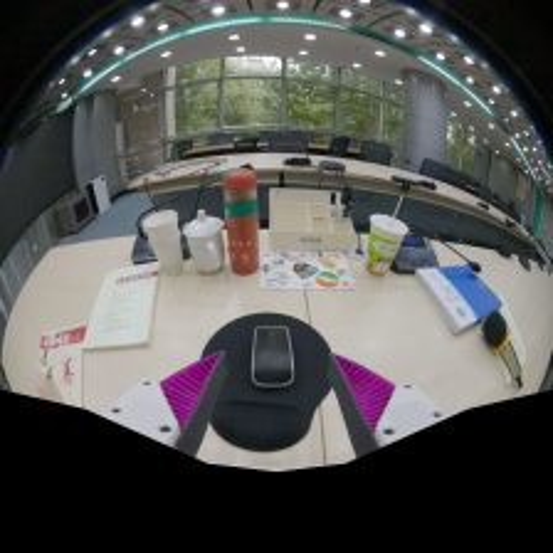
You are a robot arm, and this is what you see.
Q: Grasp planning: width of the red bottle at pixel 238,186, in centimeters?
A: 5.8
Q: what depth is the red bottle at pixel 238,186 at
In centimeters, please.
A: 36.3
